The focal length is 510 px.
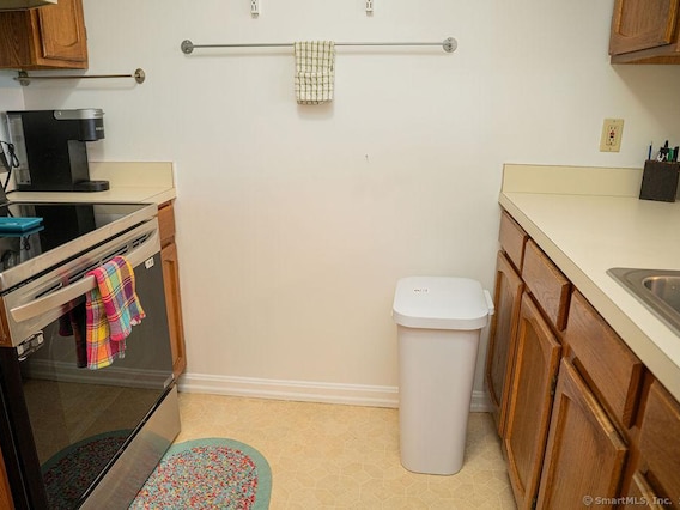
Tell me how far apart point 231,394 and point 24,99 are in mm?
1573

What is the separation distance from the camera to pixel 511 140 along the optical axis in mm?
1971

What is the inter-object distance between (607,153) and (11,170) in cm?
232

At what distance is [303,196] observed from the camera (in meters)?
2.10

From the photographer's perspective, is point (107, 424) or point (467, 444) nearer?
point (107, 424)

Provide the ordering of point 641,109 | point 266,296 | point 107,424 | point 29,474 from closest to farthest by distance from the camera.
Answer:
point 29,474, point 107,424, point 641,109, point 266,296

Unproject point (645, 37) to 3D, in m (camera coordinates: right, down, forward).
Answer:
(0.93, -0.66, 1.57)

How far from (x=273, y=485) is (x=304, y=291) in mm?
783

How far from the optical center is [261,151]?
207 cm

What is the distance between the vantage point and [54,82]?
6.89 feet

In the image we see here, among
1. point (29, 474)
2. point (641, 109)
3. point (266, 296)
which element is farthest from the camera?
point (266, 296)

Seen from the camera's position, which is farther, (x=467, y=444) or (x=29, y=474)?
(x=467, y=444)

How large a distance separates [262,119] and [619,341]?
1.54 meters

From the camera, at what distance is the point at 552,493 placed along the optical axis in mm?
1274

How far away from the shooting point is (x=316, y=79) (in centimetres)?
190

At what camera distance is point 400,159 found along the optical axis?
6.64ft

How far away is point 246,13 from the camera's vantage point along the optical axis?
1.94 metres

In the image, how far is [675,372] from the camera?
2.41 ft

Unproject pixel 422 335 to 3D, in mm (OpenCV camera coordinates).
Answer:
(278, 275, 1733)

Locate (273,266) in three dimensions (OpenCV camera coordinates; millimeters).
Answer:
(-290, 49, 2198)

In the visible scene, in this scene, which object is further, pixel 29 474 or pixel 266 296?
pixel 266 296

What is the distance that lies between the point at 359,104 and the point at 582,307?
120cm

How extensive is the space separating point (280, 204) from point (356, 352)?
0.74m
